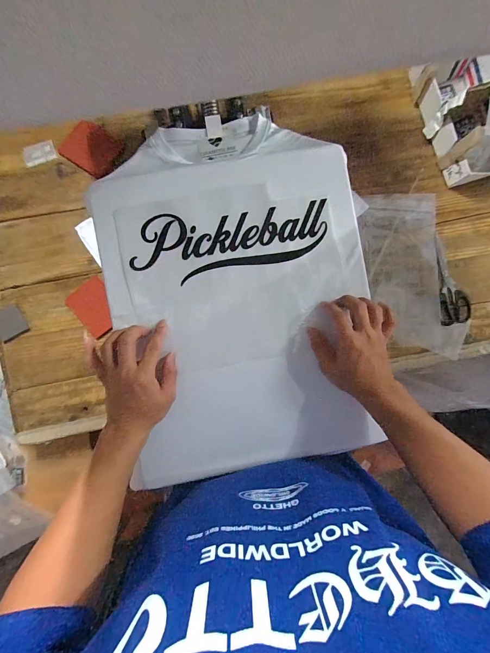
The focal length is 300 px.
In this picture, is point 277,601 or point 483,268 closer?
point 277,601

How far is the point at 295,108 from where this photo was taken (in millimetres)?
596

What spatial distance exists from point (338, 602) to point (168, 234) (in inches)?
17.23

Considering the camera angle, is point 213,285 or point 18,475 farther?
point 18,475

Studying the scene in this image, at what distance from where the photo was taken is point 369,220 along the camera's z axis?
1.964ft

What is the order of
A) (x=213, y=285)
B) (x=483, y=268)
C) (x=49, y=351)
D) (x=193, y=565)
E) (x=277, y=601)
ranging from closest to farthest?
(x=277, y=601) < (x=193, y=565) < (x=213, y=285) < (x=49, y=351) < (x=483, y=268)

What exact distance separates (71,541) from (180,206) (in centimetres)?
43.3

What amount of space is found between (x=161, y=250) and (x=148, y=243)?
2.1cm

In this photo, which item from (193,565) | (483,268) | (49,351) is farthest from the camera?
(483,268)

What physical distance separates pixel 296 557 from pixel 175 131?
588 millimetres

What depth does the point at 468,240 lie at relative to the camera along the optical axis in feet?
2.03

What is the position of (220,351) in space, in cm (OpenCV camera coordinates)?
(-3.7, 3.8, 45.6)

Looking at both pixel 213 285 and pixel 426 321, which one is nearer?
pixel 213 285

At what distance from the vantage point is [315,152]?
1.551 feet

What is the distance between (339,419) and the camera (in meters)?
0.46

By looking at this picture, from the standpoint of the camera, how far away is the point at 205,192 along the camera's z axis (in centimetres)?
45.2

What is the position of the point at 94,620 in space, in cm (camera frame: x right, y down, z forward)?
(-13.5, 26.3, 27.1)

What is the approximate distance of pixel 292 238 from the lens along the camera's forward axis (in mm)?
455

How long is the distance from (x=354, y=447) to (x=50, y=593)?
39.5 cm

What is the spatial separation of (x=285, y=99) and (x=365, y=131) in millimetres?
171

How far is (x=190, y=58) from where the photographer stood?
2.147 feet

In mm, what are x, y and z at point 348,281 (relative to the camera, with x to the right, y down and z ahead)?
(159, -70, 464)

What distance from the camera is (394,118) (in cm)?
60.2
